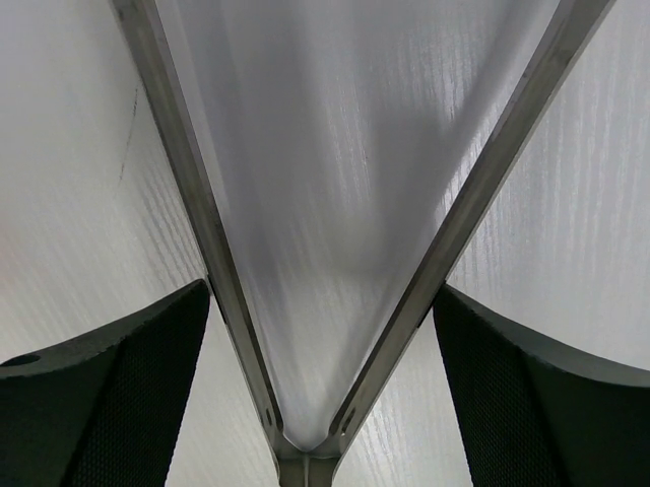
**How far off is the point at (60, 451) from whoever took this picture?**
68 mm

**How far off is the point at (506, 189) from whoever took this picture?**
133 mm

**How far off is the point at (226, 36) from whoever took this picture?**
115 mm

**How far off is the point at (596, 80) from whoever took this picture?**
118 mm

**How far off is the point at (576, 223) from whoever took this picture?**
138 mm

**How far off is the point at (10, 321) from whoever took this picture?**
159 mm

